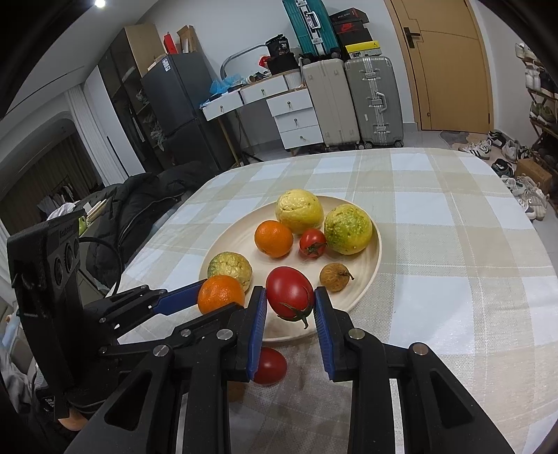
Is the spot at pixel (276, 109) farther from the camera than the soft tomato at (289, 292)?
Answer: yes
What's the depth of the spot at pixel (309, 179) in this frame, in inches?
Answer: 14.8 in
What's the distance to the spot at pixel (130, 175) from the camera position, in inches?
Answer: 97.0 in
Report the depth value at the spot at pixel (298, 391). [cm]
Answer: 13.1 cm
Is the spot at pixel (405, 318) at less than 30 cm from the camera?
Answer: yes
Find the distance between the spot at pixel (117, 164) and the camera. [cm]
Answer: 231.0 cm
